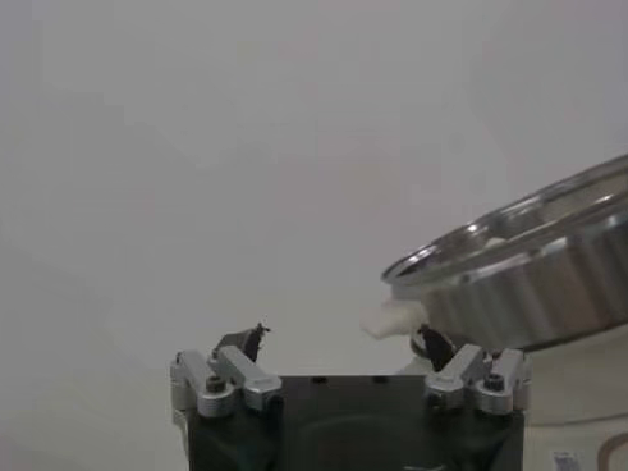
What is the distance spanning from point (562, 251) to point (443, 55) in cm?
57.2

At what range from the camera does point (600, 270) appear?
0.809 ft

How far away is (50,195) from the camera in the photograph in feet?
1.99

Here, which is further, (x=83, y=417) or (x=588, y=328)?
(x=83, y=417)

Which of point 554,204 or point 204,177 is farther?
point 204,177

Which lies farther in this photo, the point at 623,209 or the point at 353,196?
the point at 353,196

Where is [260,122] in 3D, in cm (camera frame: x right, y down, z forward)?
(-8.4, -17.7, 66.5)

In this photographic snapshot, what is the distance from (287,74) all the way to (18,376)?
0.59 metres

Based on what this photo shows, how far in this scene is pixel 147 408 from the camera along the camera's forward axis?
0.61 m

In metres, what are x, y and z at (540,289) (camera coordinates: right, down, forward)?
(0.142, 0.034, 0.260)

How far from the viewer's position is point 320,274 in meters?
0.66

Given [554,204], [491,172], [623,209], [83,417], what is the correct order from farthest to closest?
1. [491,172]
2. [83,417]
3. [554,204]
4. [623,209]

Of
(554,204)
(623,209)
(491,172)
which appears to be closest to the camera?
(623,209)

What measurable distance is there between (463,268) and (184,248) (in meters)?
0.45

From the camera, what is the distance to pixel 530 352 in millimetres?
268

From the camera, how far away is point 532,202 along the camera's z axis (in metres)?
0.49

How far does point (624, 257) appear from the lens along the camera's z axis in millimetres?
243

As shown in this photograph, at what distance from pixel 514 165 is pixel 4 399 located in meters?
0.86

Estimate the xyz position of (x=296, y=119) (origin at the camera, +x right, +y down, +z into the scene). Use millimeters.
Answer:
(-28, -184, 675)

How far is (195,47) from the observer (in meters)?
0.66

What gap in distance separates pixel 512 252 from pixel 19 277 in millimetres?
635

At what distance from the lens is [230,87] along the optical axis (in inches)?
26.05

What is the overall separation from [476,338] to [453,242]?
0.22 meters
